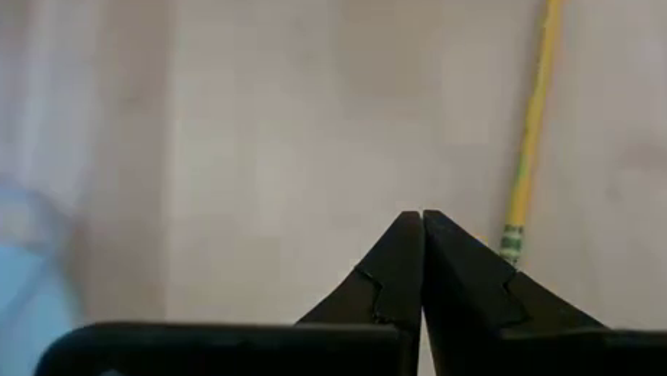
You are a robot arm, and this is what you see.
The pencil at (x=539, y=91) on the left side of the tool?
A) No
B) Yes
A) No
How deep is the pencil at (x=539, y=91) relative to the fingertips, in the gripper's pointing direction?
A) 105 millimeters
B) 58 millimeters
A) 105 millimeters
